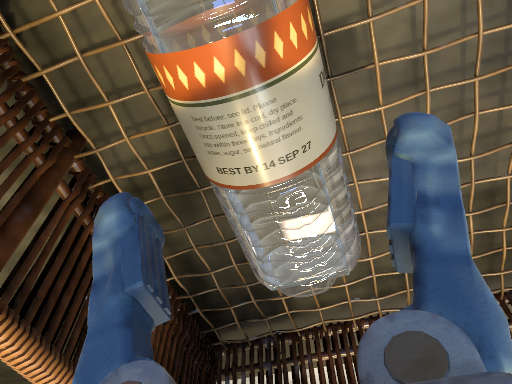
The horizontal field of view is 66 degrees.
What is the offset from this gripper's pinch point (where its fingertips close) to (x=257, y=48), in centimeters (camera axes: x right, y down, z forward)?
(-0.2, -4.4, 0.6)

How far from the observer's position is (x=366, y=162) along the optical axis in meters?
0.257

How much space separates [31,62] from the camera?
21.5 cm

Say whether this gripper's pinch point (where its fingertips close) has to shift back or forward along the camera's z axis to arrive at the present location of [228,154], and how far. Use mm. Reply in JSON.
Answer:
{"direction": "forward", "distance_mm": 31}

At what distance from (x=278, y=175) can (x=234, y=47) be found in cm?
5.3

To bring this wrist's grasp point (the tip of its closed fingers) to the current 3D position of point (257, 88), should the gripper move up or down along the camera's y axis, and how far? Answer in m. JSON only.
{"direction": "up", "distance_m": 0.033}

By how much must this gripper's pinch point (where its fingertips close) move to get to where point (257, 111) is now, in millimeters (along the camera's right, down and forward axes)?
(-2, -26, 18)

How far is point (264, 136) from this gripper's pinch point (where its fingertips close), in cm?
3.0

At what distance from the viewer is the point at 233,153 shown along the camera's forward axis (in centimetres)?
15.3

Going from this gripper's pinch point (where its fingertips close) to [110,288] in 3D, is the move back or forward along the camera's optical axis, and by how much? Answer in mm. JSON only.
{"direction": "back", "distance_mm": 27}

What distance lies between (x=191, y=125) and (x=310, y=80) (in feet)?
0.158

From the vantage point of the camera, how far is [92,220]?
0.231m

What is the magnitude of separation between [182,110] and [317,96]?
0.170ft

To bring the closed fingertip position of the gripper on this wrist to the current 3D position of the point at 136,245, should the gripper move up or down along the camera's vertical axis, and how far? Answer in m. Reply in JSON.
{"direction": "down", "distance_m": 0.017}

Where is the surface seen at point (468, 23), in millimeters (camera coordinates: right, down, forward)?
(110, -87, 205)

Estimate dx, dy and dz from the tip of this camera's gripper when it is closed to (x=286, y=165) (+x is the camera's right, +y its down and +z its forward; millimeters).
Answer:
(9, -7, 33)

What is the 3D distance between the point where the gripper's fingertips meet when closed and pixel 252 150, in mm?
30

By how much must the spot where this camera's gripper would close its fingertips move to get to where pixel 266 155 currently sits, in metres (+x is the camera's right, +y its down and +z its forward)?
(0.001, -0.011, 0.029)

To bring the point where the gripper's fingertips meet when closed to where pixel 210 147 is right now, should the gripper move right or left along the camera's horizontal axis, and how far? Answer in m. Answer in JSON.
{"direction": "left", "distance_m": 0.021}

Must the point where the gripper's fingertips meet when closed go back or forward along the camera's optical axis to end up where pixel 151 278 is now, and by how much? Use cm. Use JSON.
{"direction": "back", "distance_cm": 2.4}
